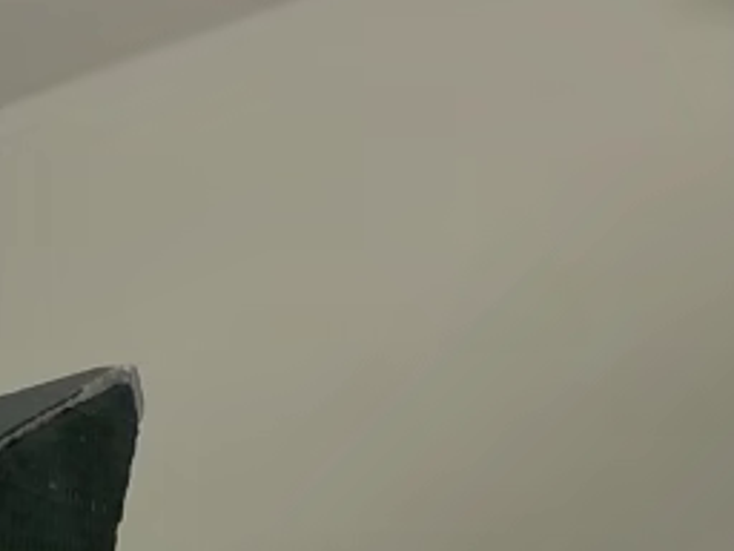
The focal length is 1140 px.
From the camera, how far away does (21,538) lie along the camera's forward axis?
0.076m

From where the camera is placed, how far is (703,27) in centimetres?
33.0

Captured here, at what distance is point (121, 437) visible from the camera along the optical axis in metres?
0.098

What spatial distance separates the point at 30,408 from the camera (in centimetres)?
8.5

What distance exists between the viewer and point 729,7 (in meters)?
0.336

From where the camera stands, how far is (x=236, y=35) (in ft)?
1.340
